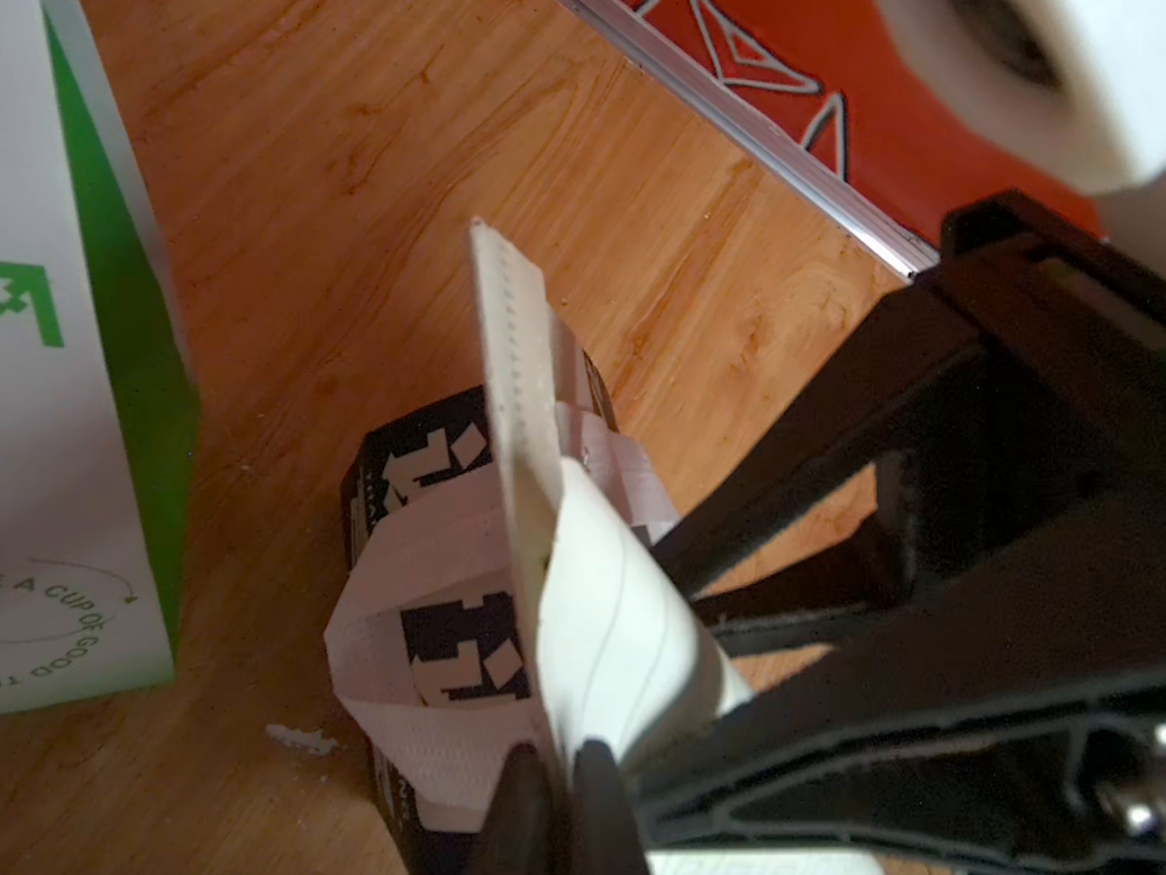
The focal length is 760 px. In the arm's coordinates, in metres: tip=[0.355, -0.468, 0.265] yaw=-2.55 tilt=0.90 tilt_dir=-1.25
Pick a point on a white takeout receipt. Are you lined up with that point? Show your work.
White takeout receipt: pixel (617, 622)
Going straight down, the gripper lands at: (374, 717)
Offset right in the picture ≈ 0.007 m
Offset up in the picture ≈ 0.018 m
Picture right, in the arm's axes = (cos(yaw), sin(yaw)) = (cos(-2.55), sin(-2.55)) = (-0.830, -0.558)
Picture up, in the arm's axes = (-sin(yaw), cos(yaw)) = (0.558, -0.830)
Move = offset right · picture right + offset up · picture up = 0.007 · (-0.830, -0.558) + 0.018 · (0.558, -0.830) = (0.004, -0.019) m
Goal = tip + move = (0.355, -0.468) + (0.004, -0.019) = (0.359, -0.487) m
Length of the move = √(0.004² + (-0.019)²) = 0.019 m
Lined up (within 0.02 m)? 0.019 < 0.02, so yes
